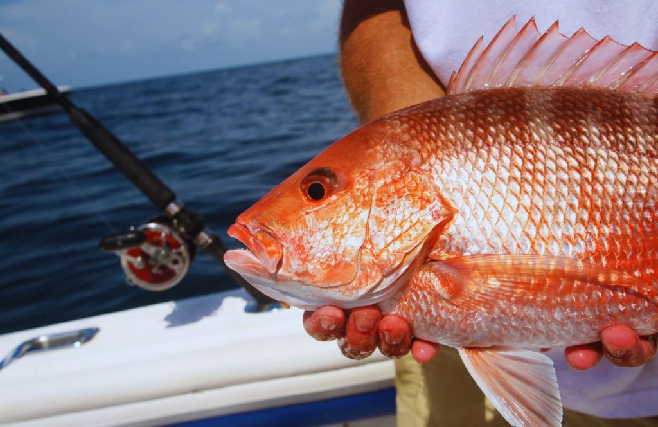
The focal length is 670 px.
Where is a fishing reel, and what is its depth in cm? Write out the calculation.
Position in the image: (152, 254)
Edge pixels: (99, 243), (190, 262)
Apparent size = sqrt((190 - 99)^2 + (262 - 243)^2) = 93 px
Actual size ≈ 15.0 cm
Depth = focal length * actual size / apparent size = 670 * 15.0 / 93 = 108.1 cm
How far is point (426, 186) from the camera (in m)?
0.563
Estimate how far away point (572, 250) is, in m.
0.544
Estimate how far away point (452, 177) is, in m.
0.563
